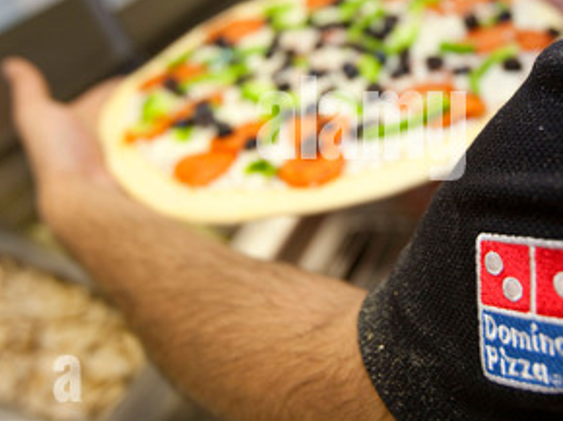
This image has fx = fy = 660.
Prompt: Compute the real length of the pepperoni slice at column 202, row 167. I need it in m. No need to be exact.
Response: 0.04m

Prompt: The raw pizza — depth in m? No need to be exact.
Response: 0.48m

